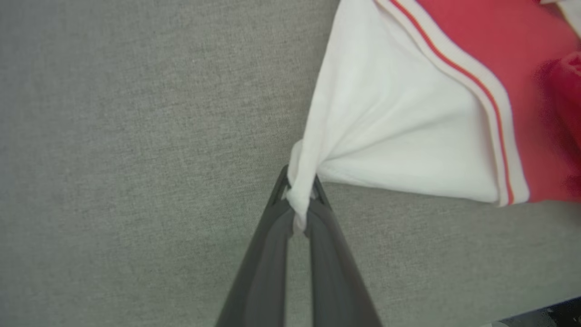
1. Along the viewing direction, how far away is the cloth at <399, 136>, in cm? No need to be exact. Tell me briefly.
In this image, the depth of the cloth at <399, 136> is roughly 12 centimetres.
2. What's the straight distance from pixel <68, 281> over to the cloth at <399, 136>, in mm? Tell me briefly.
Pixel <68, 281> and the cloth at <399, 136> are 225 millimetres apart.
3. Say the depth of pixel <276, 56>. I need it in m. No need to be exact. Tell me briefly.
The camera sees pixel <276, 56> at a depth of 0.13 metres.
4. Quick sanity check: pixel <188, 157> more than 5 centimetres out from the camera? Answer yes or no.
yes
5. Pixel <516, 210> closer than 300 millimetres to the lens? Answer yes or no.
yes
